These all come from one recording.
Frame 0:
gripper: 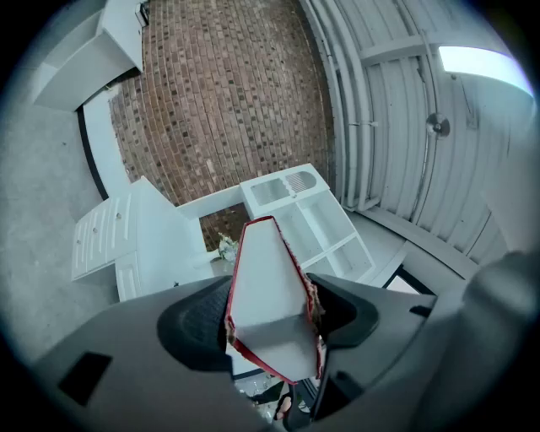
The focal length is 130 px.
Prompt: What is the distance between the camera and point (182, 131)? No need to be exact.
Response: 857 mm

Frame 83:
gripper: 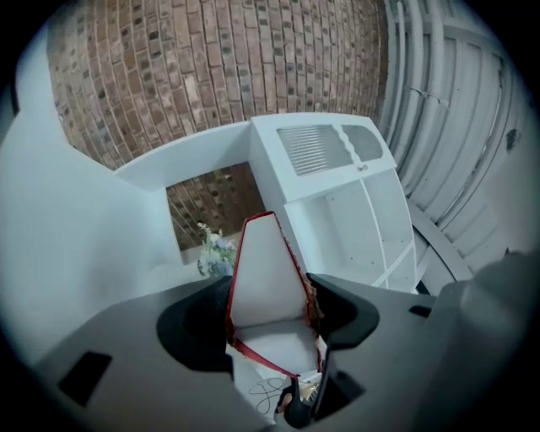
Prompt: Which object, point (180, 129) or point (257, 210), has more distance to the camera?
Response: point (257, 210)

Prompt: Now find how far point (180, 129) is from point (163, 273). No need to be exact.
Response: 646 mm

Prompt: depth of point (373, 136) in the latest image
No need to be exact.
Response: 496 mm

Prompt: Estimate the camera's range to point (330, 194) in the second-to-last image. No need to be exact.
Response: 1023 mm

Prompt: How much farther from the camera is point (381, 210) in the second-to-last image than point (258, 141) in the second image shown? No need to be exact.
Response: 1143 mm

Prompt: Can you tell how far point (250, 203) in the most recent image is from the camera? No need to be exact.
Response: 968 mm

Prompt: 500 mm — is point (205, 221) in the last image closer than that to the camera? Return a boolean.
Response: false

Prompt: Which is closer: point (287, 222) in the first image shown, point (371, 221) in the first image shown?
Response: point (287, 222) in the first image shown

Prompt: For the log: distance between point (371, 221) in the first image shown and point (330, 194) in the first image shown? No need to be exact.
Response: 1167 mm

